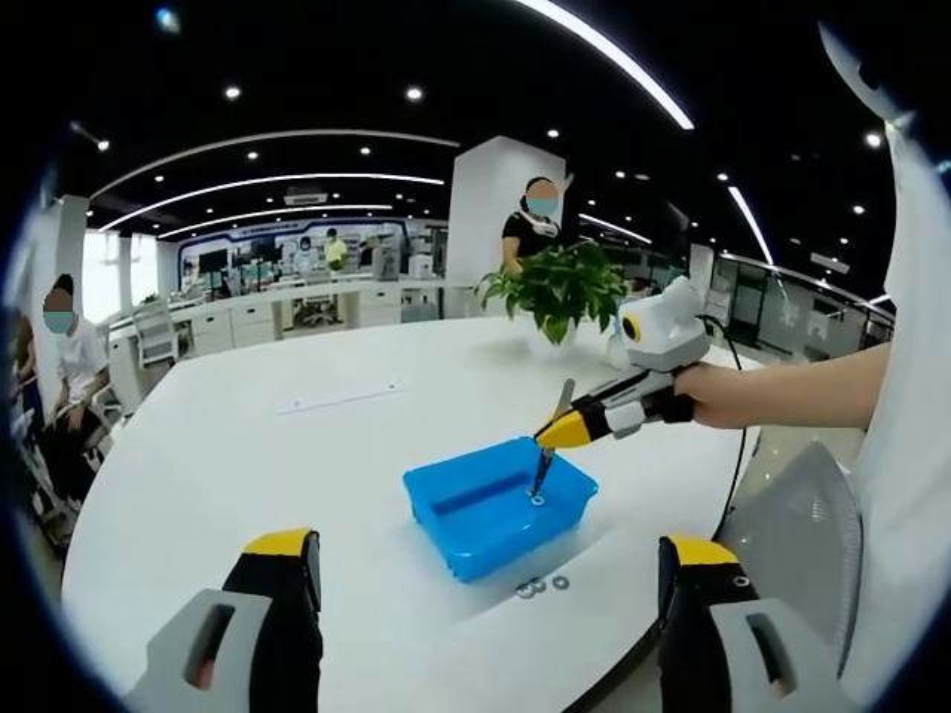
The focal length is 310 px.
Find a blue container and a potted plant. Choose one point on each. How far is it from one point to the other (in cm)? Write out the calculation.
Blue container: pixel (470, 501), depth ≈ 33.6 cm
Potted plant: pixel (562, 285), depth ≈ 69.1 cm
Gap across the image ≈ 40.5 cm
Depth gap = 69.1 − 33.6 = 35.5 cm
Total distance = √(gap across the image² + depth gap²) = √(40.5² + 35.5²) = 53.9 cm
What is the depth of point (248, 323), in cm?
188.8
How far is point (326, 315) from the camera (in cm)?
427.2
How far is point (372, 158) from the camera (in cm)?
345.0
